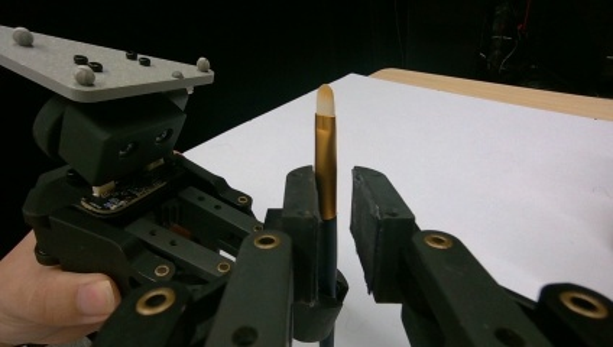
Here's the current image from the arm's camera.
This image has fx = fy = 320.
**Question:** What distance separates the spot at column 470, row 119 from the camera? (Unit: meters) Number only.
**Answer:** 0.415

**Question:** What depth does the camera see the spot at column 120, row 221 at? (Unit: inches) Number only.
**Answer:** 5.0

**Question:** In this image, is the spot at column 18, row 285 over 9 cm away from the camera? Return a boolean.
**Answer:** true

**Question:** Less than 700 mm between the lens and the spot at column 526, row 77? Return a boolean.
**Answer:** false

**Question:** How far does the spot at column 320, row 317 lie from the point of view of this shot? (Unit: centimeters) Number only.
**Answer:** 11.8

